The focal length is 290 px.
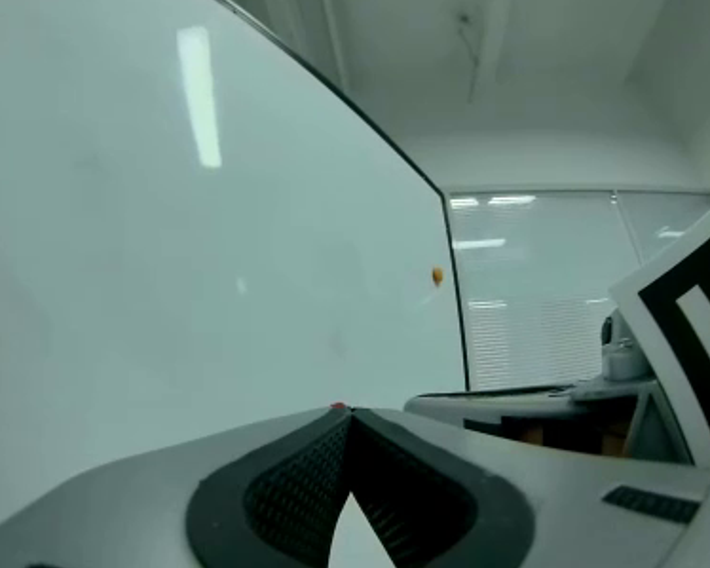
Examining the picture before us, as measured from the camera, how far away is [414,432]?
0.09 meters

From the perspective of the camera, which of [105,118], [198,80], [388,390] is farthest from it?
[388,390]

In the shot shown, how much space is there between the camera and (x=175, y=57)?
0.19 metres

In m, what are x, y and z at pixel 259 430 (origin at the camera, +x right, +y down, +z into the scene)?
(-0.031, 0.049, 0.087)

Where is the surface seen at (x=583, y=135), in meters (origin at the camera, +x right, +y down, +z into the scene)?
(1.804, -1.136, 1.738)

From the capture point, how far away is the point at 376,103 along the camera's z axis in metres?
2.12

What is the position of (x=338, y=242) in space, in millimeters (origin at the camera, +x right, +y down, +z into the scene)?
(-18, -46, 314)

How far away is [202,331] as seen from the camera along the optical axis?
18.0 cm

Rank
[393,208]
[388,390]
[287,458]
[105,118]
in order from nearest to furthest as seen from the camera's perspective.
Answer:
1. [287,458]
2. [105,118]
3. [388,390]
4. [393,208]

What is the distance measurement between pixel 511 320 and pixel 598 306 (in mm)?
594

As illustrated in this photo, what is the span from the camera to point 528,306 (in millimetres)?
1563

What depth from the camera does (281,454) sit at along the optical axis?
0.07 metres

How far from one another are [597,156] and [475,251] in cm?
132.0

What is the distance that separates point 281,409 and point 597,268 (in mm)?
2069

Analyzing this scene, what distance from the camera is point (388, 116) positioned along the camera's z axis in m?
2.06

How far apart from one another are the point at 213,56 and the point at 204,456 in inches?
13.17

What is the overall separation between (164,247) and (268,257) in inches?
3.39

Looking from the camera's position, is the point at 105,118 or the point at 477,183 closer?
the point at 105,118

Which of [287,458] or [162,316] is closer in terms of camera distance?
[287,458]

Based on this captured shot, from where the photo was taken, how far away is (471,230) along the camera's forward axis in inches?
68.41

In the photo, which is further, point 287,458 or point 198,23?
point 198,23

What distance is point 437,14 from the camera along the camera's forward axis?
1.59 metres

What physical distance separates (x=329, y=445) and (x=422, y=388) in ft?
1.08
